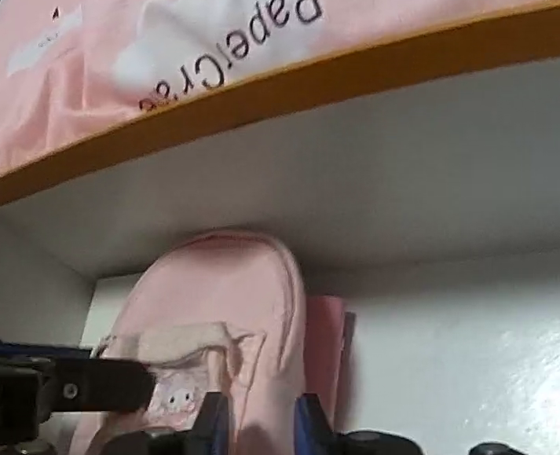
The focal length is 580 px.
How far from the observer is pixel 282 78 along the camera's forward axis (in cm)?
15.5

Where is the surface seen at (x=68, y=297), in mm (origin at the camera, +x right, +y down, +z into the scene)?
(-105, 34, 281)

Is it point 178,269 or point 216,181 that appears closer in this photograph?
point 216,181

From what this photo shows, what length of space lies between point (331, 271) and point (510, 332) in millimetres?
79

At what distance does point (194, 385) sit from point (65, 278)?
0.407 ft

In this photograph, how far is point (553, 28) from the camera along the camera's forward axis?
12.2 cm

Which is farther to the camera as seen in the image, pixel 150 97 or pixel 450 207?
pixel 150 97

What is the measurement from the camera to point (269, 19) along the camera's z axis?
297 mm

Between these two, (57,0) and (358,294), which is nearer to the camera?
(358,294)

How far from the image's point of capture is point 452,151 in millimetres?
168

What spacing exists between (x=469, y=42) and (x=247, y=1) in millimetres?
199

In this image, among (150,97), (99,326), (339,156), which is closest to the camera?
(339,156)

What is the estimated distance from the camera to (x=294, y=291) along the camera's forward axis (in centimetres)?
19.5

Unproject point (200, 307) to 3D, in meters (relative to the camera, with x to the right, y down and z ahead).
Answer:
(-0.028, 0.029, 0.210)

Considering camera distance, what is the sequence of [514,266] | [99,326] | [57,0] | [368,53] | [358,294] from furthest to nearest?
[57,0] > [99,326] > [358,294] > [514,266] > [368,53]

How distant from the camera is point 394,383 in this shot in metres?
0.214

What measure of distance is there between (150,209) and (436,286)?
11.4cm

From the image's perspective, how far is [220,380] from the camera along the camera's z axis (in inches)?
7.13

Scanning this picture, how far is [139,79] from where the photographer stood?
36.3cm

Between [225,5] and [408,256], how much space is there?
0.180m

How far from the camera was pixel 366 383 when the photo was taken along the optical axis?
0.220 metres

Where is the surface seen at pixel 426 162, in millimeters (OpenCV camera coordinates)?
(44, -20, 174)

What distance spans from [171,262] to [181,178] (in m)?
0.044
